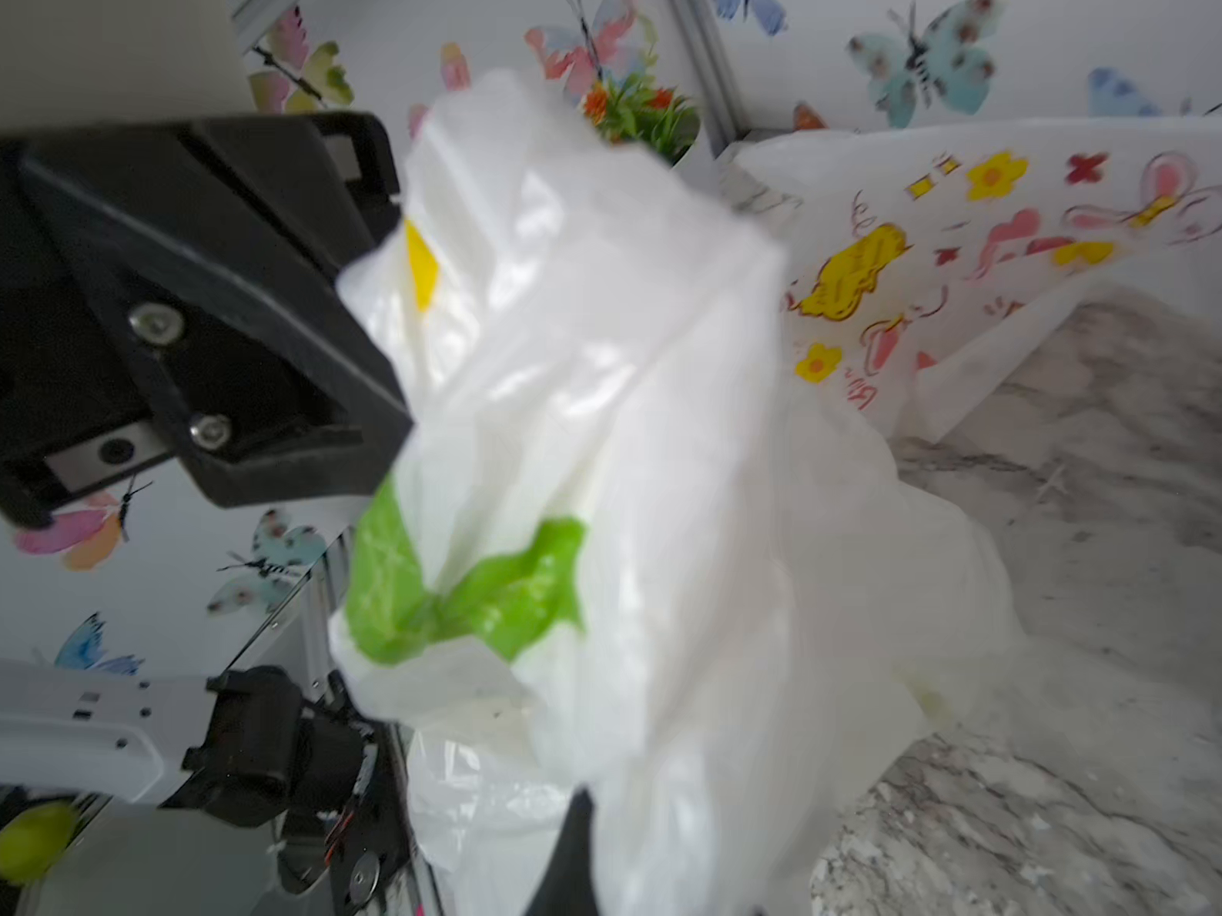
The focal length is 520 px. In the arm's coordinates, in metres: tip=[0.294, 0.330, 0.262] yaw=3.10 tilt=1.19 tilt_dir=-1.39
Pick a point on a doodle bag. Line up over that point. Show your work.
Doodle bag: pixel (955, 231)
Where the gripper would land: (859, 840)
Gap right in the picture ≈ 0.153 m
Gap up in the picture ≈ 0.311 m
Picture right, in the arm's axes = (cos(yaw), sin(yaw)) = (cos(3.10), sin(3.10)) = (-0.999, 0.042)
Picture up, in the arm's axes = (-sin(yaw), cos(yaw)) = (-0.042, -0.999)
Move = gap right * picture right + gap up * picture up = 0.153 * (-0.999, 0.042) + 0.311 * (-0.042, -0.999) = (-0.166, -0.304) m
Goal = tip + move = (0.294, 0.330) + (-0.166, -0.304) = (0.128, 0.026) m
Length of the move = sqrt((-0.166)^2 + (-0.304)^2) = 0.346 m
Lined up before moving (within 0.02 m)? 0.346 >= 0.02, so no
